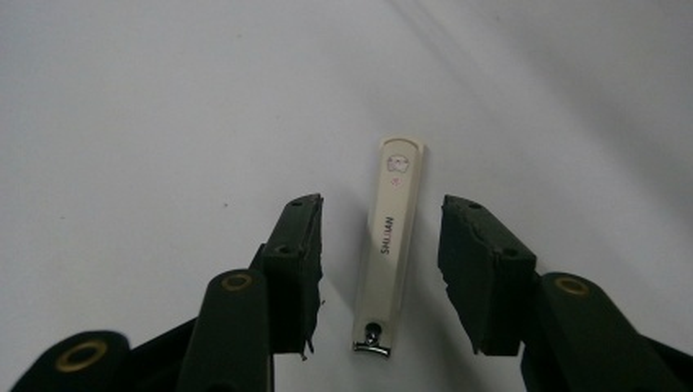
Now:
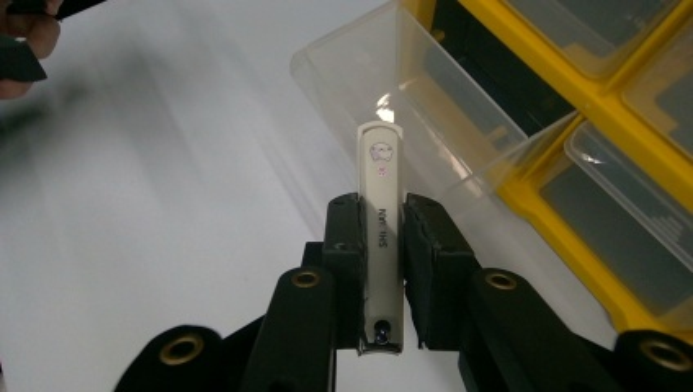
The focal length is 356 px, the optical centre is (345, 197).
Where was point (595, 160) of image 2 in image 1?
out of view
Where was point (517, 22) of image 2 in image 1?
out of view
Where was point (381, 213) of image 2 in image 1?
moved
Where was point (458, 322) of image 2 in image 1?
on the gripper
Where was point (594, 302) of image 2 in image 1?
out of view
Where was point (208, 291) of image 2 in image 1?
[173, 64]
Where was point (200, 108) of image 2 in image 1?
out of view
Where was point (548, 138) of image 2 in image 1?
out of view
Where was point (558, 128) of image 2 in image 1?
out of view
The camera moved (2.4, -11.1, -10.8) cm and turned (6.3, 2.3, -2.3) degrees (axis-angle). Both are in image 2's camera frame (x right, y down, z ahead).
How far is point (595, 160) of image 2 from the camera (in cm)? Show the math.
In image 1: out of view, so can't triangulate
Depth by eye: about 17.2 cm
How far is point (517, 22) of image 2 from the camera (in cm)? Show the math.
In image 1: out of view, so can't triangulate
Depth by eye: about 18.0 cm
